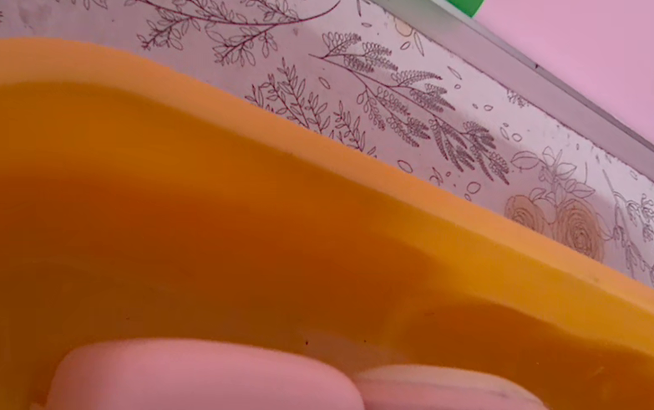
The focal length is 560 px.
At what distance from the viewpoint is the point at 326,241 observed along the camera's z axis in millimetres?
156

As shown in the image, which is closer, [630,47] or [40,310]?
[40,310]

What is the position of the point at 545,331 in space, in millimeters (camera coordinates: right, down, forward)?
(78, 43, 208)

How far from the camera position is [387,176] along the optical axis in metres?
0.136

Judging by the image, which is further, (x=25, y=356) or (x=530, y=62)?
(x=530, y=62)

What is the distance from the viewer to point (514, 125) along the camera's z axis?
282 millimetres

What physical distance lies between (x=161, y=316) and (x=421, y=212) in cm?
8.4

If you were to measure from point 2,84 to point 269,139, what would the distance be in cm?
5.1

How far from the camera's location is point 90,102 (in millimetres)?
106

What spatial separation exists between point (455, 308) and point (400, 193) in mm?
69

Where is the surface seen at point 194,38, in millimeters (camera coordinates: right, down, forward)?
(-47, -54, 194)

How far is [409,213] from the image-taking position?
14.1 centimetres

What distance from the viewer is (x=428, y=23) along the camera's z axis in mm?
271

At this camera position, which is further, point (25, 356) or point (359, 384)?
point (25, 356)

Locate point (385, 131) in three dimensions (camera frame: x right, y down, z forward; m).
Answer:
(0.023, -0.028, 0.235)

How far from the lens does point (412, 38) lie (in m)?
0.255

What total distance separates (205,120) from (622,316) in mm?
153

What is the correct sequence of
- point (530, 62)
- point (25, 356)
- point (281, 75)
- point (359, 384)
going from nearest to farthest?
point (359, 384) < point (25, 356) < point (281, 75) < point (530, 62)

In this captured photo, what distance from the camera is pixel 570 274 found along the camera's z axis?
166mm

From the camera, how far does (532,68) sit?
1.040 feet

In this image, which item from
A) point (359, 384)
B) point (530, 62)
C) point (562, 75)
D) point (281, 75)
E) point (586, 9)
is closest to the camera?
point (359, 384)

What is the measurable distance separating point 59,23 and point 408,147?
0.140m

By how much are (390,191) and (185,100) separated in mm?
52
